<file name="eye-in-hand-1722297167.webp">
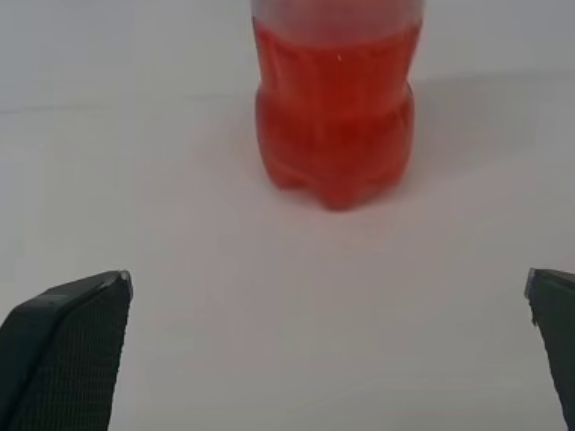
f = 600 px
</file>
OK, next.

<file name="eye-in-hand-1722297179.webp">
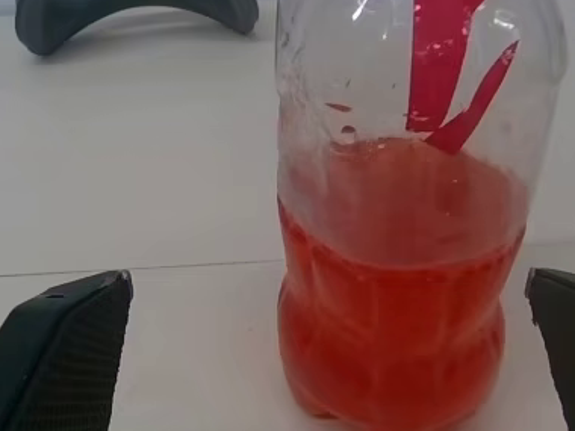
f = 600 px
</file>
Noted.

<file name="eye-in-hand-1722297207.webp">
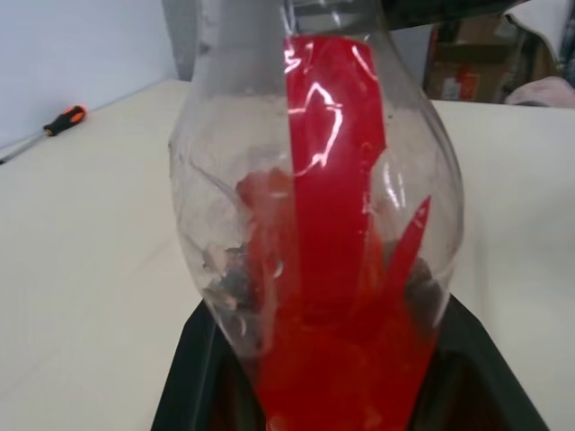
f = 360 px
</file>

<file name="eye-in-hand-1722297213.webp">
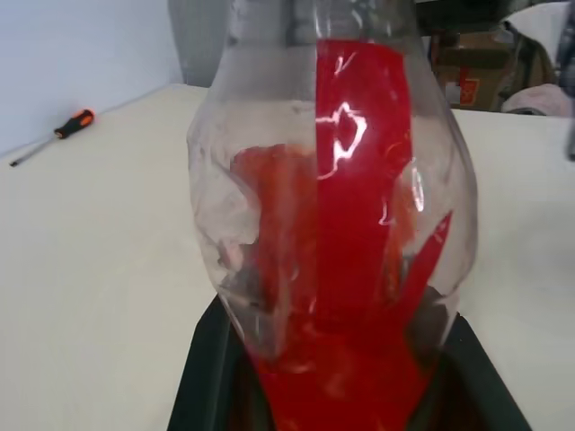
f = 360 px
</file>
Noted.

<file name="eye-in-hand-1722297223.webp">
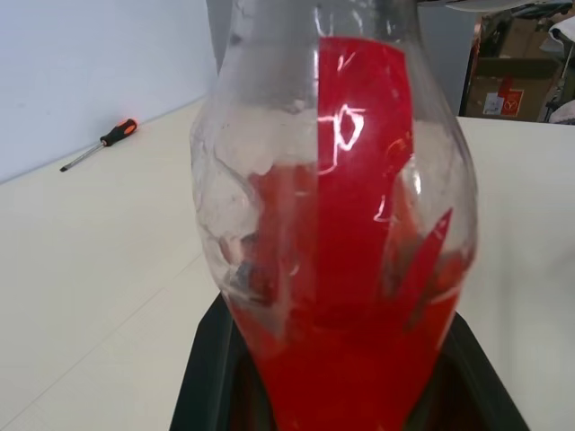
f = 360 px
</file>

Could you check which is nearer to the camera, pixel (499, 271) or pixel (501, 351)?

pixel (501, 351)

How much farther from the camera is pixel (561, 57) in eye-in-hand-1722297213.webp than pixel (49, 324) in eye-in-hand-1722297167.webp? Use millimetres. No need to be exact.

913

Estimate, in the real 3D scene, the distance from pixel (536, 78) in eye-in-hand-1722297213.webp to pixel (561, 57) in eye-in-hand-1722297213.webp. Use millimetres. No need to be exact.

70

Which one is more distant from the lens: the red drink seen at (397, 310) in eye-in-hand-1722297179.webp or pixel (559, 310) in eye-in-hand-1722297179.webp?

red drink seen at (397, 310) in eye-in-hand-1722297179.webp

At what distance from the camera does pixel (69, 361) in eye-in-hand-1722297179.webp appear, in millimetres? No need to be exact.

74

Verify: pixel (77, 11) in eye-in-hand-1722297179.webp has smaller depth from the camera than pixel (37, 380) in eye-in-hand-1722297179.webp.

no

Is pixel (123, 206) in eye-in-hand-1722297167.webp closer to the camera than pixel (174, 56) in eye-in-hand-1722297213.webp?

yes

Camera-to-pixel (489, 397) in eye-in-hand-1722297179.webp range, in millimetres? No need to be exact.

183

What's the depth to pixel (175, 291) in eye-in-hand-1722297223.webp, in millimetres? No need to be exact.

307

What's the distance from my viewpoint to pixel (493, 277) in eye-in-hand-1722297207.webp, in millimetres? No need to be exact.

263

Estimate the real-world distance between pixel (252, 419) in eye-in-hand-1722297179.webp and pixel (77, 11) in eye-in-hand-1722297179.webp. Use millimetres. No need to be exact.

361

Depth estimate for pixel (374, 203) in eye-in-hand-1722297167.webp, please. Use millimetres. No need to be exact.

240

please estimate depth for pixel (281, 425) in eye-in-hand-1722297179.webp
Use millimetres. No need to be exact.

179

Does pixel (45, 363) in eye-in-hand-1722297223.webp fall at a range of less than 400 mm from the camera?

yes

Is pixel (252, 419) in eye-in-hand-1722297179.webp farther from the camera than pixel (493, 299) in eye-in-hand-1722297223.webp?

no

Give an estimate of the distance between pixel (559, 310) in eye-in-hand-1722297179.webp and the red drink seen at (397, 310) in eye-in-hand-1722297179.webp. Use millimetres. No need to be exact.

46

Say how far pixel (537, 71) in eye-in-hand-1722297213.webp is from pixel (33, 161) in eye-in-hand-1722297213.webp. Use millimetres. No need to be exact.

1246

